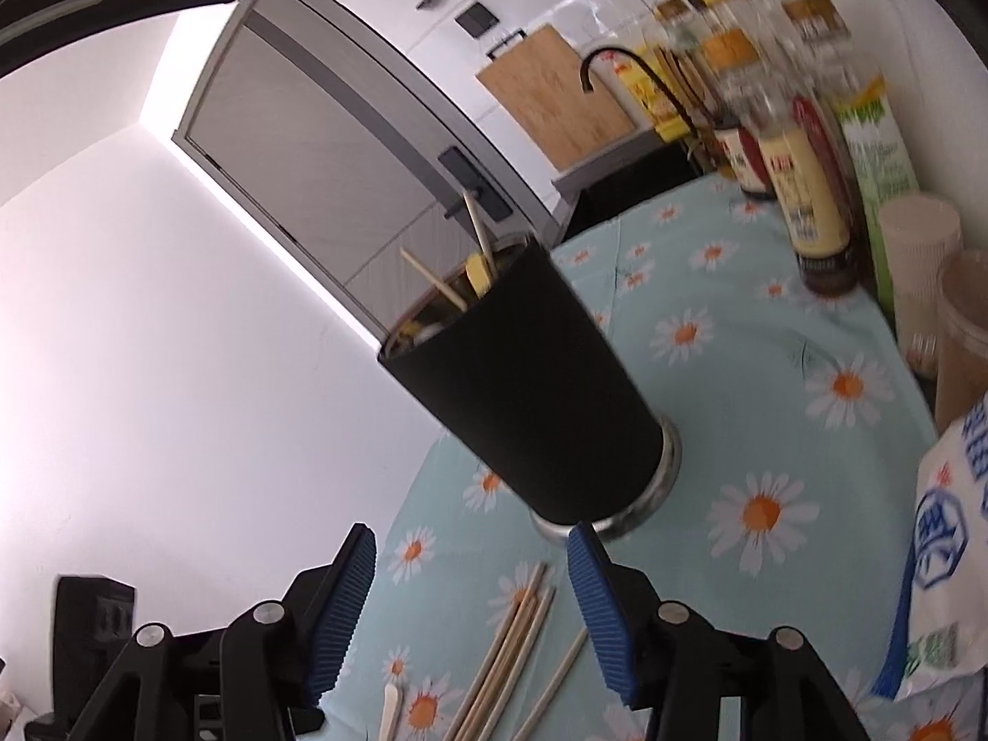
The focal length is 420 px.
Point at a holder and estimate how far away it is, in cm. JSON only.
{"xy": [535, 399], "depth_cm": 19.8}
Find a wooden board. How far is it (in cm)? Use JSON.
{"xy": [556, 104], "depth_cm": 82.3}
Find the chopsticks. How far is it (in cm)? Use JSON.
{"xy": [493, 720], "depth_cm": 20.1}
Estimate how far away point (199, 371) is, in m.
1.25
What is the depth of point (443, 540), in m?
0.36
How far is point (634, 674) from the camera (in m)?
0.07
